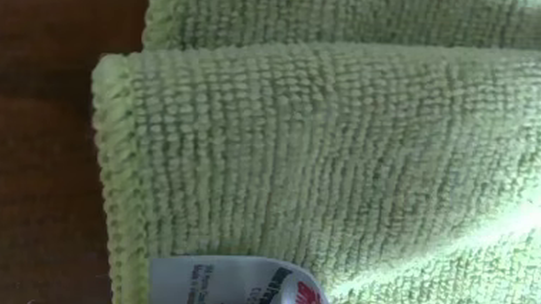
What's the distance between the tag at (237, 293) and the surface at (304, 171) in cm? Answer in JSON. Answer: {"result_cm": 2.5}
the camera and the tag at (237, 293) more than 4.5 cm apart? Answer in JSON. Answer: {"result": true}
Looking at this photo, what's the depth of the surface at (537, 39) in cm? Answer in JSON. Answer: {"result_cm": 10.1}
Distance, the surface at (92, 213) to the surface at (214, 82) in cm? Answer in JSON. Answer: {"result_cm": 3.3}
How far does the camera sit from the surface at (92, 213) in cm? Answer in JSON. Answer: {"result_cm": 8.0}
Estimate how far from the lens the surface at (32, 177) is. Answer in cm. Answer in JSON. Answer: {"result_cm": 7.5}
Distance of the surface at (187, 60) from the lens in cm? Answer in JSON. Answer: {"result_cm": 7.1}
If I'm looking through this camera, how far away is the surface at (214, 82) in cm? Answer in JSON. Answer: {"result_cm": 7.1}
